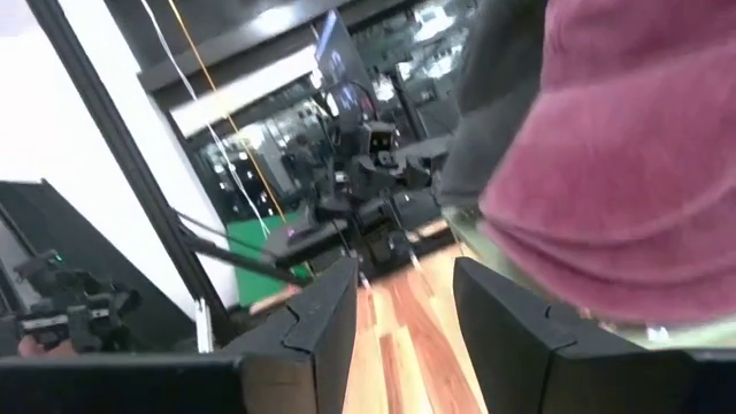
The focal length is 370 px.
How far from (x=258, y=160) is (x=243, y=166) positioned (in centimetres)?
14.7

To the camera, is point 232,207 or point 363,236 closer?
point 363,236

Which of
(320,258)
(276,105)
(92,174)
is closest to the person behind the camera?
(320,258)

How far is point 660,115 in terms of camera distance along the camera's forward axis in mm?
148

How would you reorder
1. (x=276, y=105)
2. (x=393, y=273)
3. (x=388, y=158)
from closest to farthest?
1. (x=388, y=158)
2. (x=393, y=273)
3. (x=276, y=105)

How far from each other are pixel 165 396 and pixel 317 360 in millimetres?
28

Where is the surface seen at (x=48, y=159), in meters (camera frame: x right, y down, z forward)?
(-2.290, -0.342, 2.588)

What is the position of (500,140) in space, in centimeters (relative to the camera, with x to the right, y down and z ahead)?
(10.7, -5.7, 31.6)

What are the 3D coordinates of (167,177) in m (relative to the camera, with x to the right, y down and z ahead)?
(-1.713, -0.251, 3.056)

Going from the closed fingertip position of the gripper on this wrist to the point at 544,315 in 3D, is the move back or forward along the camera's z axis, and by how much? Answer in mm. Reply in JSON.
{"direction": "back", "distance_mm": 40}

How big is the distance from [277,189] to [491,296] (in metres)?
3.70

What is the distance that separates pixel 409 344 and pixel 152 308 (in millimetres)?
3167

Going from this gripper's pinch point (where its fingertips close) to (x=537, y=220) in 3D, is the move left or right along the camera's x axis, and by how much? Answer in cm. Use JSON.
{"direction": "right", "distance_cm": 6.4}

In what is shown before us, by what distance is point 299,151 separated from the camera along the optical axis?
3.61m

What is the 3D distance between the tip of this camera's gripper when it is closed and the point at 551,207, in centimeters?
9.3

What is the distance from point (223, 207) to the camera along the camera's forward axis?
3545 mm

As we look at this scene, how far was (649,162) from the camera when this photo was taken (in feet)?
0.48

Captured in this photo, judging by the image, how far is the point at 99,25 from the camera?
2805mm

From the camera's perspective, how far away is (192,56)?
9.864ft

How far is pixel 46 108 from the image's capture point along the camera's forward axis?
257.6 centimetres

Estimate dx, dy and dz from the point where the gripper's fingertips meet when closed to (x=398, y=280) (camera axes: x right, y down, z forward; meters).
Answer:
(0.034, 0.117, 0.597)

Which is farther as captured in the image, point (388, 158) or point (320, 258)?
point (320, 258)

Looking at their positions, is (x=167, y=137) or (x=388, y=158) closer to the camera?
(x=388, y=158)

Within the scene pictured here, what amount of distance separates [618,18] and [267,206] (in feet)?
11.97

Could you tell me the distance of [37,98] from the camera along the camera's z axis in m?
2.54

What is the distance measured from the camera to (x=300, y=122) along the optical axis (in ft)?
11.59

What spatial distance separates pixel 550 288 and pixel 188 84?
11.695 ft
